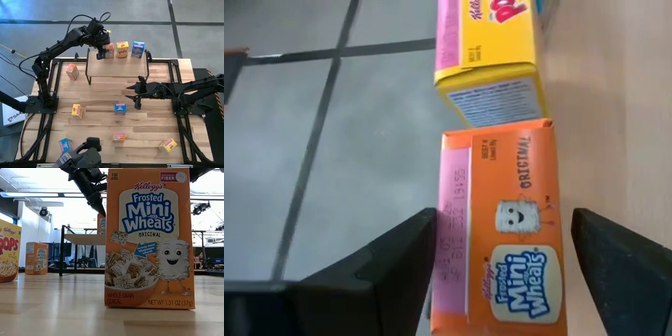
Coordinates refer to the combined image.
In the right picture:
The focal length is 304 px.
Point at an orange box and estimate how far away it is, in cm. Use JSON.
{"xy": [503, 232], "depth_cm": 9.0}
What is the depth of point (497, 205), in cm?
9.3
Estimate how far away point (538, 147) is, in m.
0.10
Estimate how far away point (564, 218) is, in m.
0.21
